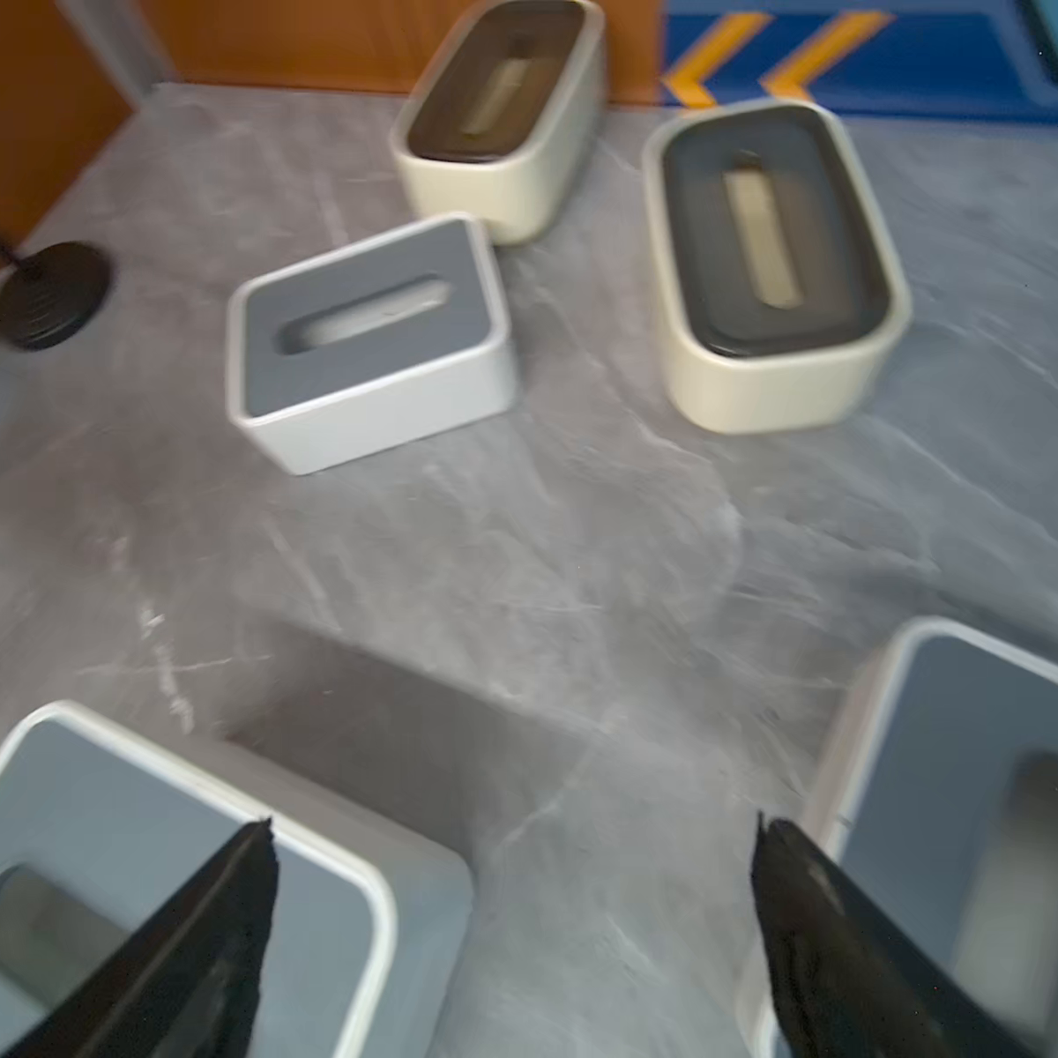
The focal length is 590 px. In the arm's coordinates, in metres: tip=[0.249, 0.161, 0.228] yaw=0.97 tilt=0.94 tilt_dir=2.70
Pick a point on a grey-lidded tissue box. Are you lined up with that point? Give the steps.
Grey-lidded tissue box: pixel (368, 358)
Going straight down, the gripper lands at: (614, 841)
Offset right in the image ≈ -0.133 m
Offset up in the image ≈ 0.248 m
Image right, in the arm's axes = (cos(yaw), sin(yaw)) = (cos(0.97), sin(0.97)) = (0.565, 0.825)
Image up, in the arm's axes = (-sin(yaw), cos(yaw)) = (-0.825, 0.565)
Move = offset right · image right + offset up · image up = -0.133 · (0.565, 0.825) + 0.248 · (-0.825, 0.565) = (-0.280, 0.030) m
Goal = tip + move = (0.249, 0.161) + (-0.280, 0.030) = (-0.031, 0.191) m
Distance to move = √((-0.280)² + 0.030²) = 0.282 m
Lined up (within 0.02 m)? 0.282 ≥ 0.02, so no
